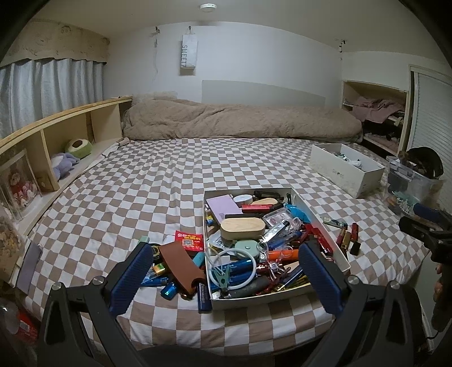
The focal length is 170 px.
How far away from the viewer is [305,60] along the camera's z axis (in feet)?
3.573

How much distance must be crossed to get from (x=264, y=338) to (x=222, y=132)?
1101mm

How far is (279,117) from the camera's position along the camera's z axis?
1089 mm

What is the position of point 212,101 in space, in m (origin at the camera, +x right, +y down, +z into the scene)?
(-0.096, -0.740, 1.257)

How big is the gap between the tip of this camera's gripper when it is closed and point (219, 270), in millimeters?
172

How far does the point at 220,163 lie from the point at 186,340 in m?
0.669

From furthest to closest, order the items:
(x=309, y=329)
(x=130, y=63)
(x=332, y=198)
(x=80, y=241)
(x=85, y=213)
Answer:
(x=130, y=63)
(x=332, y=198)
(x=85, y=213)
(x=80, y=241)
(x=309, y=329)

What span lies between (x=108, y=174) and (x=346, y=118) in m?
1.704

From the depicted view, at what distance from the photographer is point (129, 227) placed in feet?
1.269

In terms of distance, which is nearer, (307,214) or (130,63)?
(307,214)

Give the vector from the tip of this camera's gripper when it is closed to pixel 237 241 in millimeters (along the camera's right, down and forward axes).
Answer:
(25, 59, 200)

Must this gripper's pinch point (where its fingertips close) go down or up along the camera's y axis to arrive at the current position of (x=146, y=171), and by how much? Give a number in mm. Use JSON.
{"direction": "up", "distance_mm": 129}

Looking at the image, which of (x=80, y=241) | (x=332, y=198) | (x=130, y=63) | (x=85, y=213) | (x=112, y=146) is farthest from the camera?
(x=130, y=63)

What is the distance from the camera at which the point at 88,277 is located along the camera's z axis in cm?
23.7

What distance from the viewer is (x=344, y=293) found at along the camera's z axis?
0.184 ft

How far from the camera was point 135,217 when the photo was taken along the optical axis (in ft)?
1.391

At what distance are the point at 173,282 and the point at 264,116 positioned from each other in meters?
1.153

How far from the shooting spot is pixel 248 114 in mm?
1123

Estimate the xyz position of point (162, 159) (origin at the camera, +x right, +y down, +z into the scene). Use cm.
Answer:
(-29.0, -16.4, 77.6)

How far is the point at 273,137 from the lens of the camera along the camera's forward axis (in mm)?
1127

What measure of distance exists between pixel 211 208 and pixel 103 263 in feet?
0.929

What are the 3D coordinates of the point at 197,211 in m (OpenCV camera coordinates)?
(-0.075, 0.049, 0.476)

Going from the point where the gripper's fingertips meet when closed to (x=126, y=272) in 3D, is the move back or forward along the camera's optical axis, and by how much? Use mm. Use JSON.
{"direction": "back", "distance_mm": 57}

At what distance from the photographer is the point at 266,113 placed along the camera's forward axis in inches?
44.03

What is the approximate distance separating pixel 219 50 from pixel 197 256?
4.721 ft

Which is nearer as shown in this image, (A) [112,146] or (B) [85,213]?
(B) [85,213]

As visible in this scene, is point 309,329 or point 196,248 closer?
point 309,329
